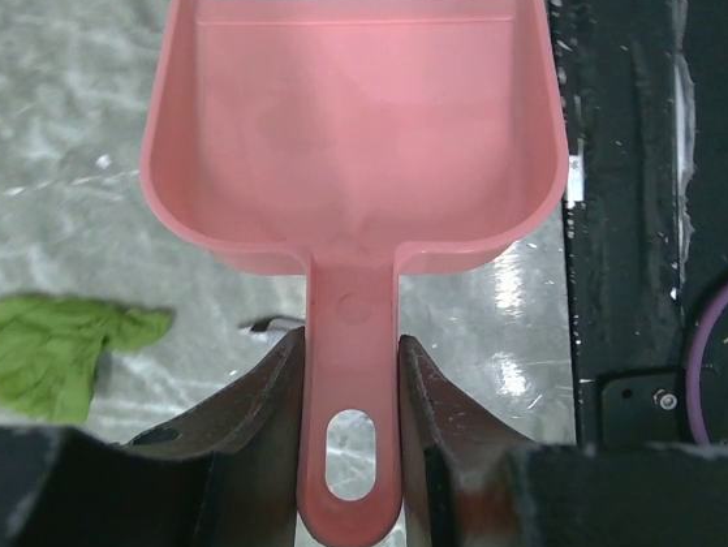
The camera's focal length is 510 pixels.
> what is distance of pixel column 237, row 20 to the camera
20.7 centimetres
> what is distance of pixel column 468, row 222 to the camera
18.4 centimetres
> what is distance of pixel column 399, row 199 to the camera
18.9 centimetres
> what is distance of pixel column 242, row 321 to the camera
30.6 centimetres
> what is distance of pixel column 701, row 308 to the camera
28.9 centimetres
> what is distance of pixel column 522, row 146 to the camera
18.4 centimetres
